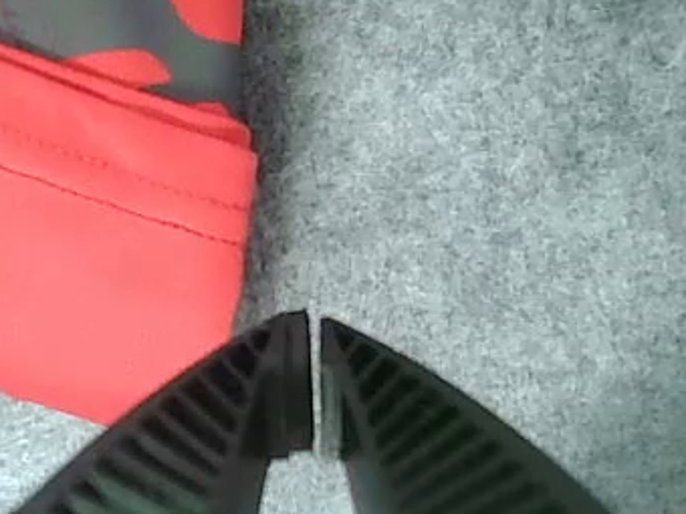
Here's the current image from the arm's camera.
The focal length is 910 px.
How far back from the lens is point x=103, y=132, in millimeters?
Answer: Roughly 173 mm.
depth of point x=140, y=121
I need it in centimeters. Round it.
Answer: 17 cm.
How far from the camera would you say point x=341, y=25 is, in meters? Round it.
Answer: 0.21 m.
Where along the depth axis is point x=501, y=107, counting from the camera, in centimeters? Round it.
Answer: Estimated at 22 cm.
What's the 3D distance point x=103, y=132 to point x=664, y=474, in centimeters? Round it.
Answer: 17 cm or so.
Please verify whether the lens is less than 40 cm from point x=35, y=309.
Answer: yes
